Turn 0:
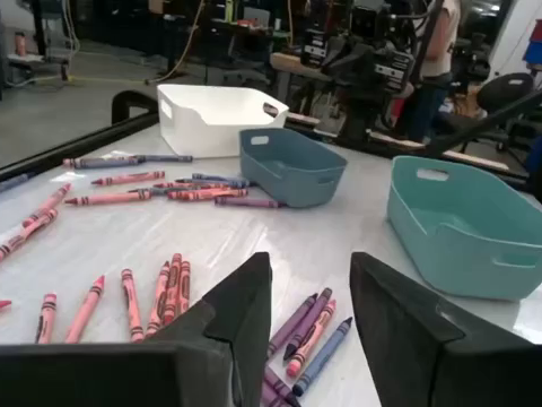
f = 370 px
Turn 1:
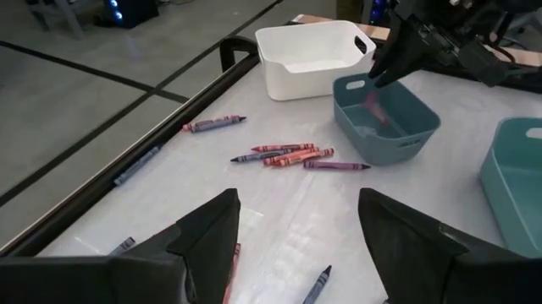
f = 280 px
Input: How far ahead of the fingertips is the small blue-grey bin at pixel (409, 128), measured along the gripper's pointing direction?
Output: roughly 12.1 inches
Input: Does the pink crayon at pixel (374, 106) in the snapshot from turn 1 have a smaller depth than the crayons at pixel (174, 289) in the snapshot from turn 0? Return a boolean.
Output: false
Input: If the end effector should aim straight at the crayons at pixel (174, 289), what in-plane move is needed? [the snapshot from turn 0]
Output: 3.8 inches to the left; 4.5 inches down
